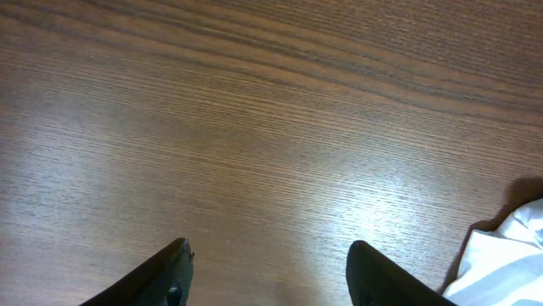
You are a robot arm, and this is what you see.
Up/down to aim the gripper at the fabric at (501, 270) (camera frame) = down
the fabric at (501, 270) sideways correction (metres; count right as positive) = 0.195
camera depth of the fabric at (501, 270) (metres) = 0.230
